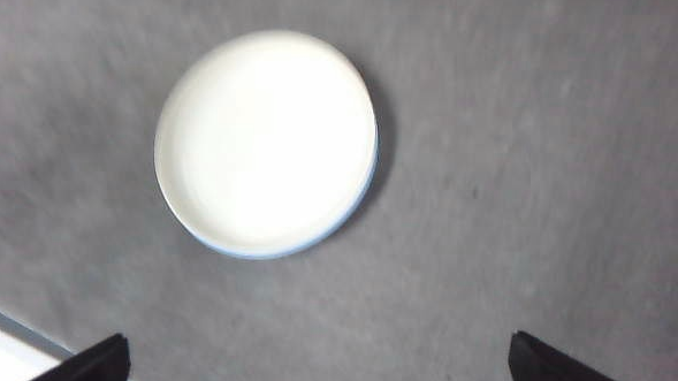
**if the hand moves 20 cm straight ahead, does it still fall short of the white plate @ (266, 141)
Answer yes or no.**
yes

**Tell me the sideways distance I'd have to cover to line up with the white plate @ (266, 141). Measure in cm. Number only. Positive means right.**
-4.9

